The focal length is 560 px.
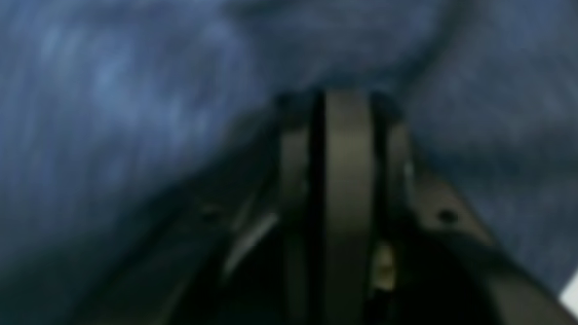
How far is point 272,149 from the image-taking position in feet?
0.324

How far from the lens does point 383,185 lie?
92 mm

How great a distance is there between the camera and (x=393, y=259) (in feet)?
0.302

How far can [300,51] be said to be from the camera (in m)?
0.113

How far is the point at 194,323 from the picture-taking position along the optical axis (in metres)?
0.071

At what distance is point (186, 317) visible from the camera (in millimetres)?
69

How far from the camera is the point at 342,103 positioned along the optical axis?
0.098m

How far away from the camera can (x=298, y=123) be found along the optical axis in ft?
0.319

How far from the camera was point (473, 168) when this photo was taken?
0.367ft
